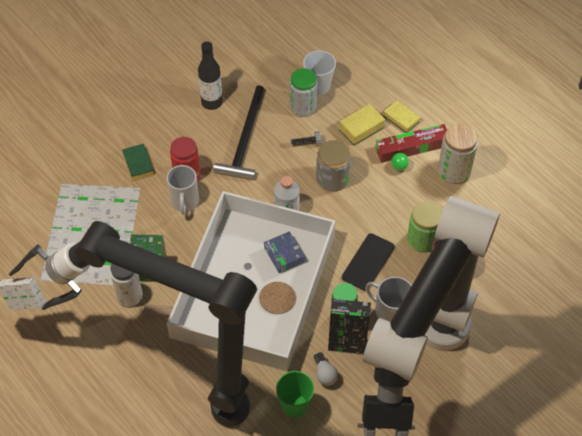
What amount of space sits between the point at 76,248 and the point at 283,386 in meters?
0.579

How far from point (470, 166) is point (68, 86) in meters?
1.144

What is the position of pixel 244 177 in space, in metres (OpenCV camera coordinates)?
(-0.122, -0.107, 2.942)

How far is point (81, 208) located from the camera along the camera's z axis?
2899mm

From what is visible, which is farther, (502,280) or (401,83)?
(401,83)

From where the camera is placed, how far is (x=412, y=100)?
309.9cm

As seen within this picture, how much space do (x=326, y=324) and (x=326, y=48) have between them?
898 mm

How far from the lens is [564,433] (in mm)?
2559

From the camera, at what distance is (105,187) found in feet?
9.627

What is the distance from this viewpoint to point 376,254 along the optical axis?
2813 millimetres

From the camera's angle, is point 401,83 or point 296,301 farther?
point 401,83

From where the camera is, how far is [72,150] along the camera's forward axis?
3001 millimetres

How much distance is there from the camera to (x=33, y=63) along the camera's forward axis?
3.171 metres

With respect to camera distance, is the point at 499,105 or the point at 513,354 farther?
the point at 499,105

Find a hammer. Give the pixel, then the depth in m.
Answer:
[243,142], 2.985 m

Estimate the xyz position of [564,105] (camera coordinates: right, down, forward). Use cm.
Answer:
(76.0, -31.3, 308.9)

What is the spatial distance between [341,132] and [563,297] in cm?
74.4

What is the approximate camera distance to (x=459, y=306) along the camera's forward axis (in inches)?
100.20
